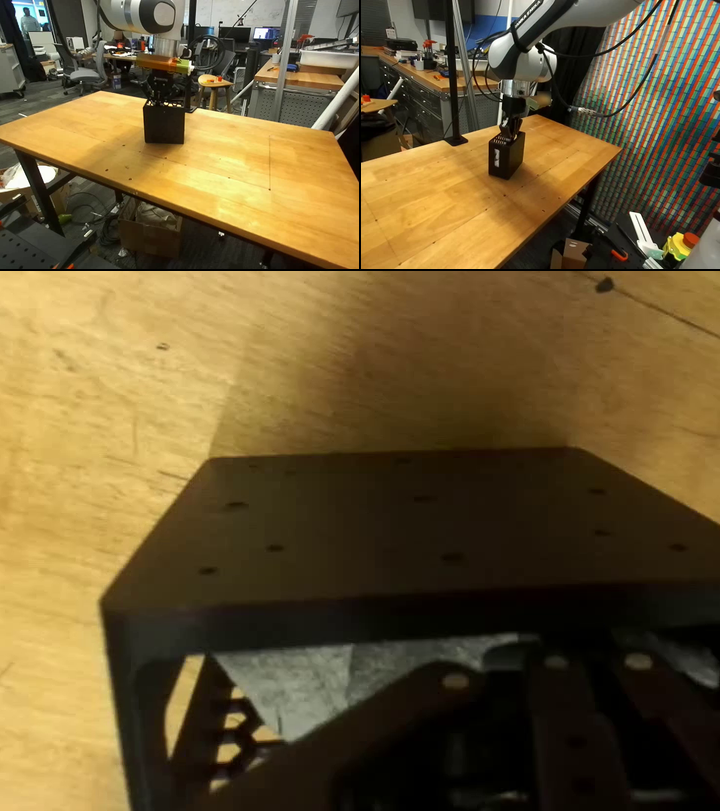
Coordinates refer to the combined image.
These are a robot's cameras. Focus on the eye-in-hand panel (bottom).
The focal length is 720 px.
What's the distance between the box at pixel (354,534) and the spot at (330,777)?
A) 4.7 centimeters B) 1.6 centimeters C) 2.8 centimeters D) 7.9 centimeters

D

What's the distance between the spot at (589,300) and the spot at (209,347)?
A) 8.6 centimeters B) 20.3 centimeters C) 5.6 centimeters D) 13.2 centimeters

D

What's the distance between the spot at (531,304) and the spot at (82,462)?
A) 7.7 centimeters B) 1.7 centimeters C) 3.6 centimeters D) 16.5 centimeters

D

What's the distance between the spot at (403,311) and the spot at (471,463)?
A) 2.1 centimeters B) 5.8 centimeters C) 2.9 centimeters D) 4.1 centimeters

B

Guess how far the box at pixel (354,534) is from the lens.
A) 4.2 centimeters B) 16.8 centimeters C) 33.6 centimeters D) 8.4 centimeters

B

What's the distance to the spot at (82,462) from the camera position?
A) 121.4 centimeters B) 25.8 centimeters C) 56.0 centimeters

B

